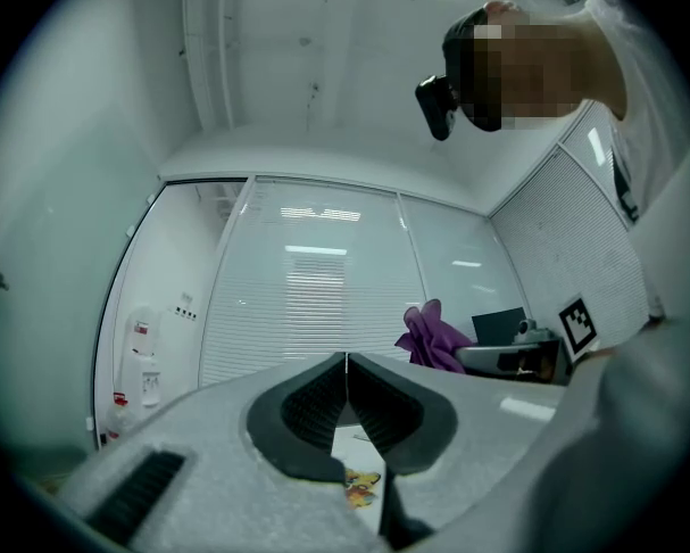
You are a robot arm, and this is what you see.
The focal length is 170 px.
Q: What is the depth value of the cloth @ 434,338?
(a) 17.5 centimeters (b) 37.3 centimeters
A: a
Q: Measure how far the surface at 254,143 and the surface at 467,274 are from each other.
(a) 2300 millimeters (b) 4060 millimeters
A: a
